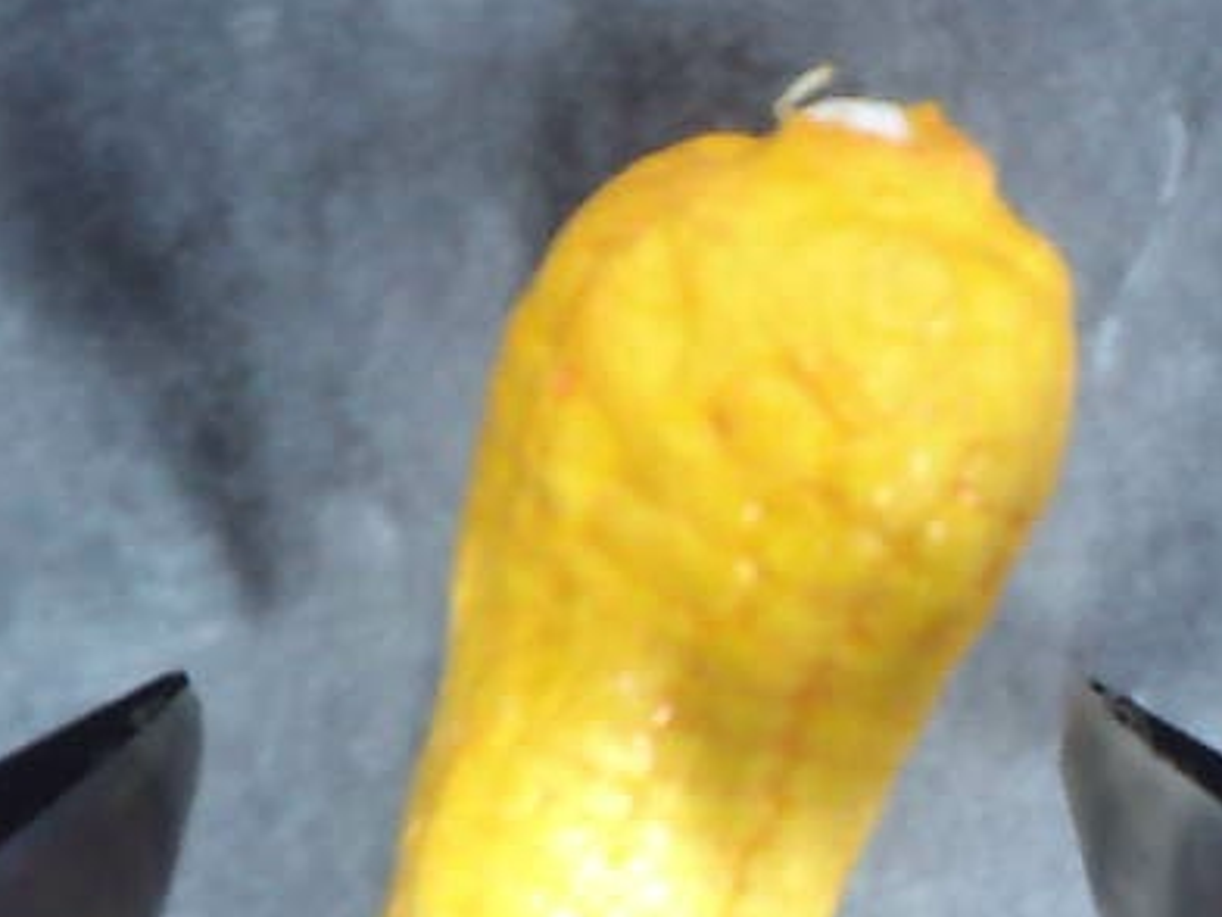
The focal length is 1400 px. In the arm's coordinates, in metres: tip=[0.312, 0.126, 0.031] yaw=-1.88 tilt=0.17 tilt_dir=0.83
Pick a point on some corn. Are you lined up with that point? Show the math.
Corn: at (727, 637)
Spot straight below the gripper: (669, 779)
Gap right in the picture: about 0.006 m
Gap up in the picture: about 0.023 m
Picture right, in the arm's axes = (cos(yaw), sin(yaw)) = (cos(-1.88), sin(-1.88)) = (-0.304, -0.953)
Picture up, in the arm's axes = (-sin(yaw), cos(yaw)) = (0.953, -0.304)
Move = gap right * picture right + gap up * picture up = 0.006 * (-0.304, -0.953) + 0.023 * (0.953, -0.304) = (0.020, -0.013) m
Goal = tip + move = (0.312, 0.126) + (0.020, -0.013) = (0.332, 0.113) m
Length of the move = sqrt(0.020^2 + (-0.013)^2) = 0.024 m
Lined up (within 0.02 m)? 0.024 >= 0.02, so no
